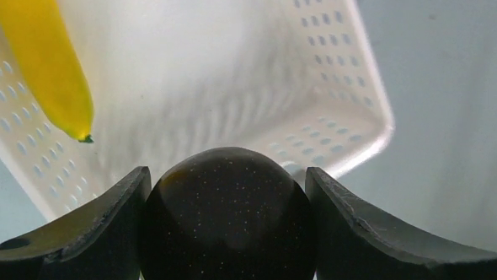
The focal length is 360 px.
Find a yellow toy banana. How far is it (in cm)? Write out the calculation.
Position in the image: (32, 30)
Edges: (8, 42), (63, 19)
Apparent size = √((63 - 8)² + (42 - 19)²) = 60 px
True size ≈ 3.3 cm
Depth = focal length · true size / apparent size = 360 · 3.3 / 60 = 19.8 cm
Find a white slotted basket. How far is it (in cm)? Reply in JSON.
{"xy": [336, 81], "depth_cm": 26.9}
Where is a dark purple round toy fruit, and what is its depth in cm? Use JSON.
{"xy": [229, 235], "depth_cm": 10.9}
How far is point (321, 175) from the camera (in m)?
0.132
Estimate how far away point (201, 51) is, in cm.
27.6
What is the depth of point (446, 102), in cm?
34.5
